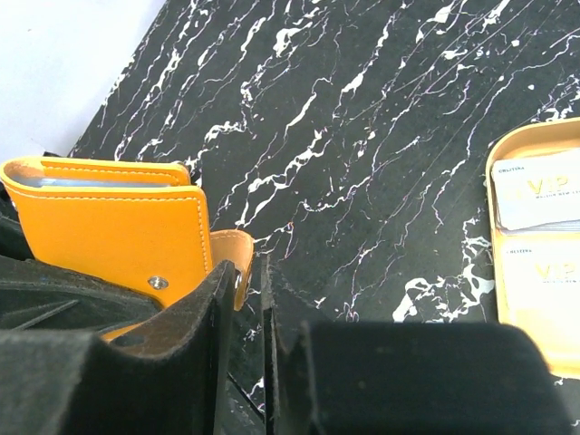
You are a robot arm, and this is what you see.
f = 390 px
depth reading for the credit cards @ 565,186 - 31.7cm
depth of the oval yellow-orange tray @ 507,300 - 33.1cm
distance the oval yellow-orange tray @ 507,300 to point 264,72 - 37.5cm
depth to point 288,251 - 43.7cm
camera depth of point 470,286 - 35.4cm
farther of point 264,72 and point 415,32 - point 264,72
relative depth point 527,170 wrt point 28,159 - 18.7cm
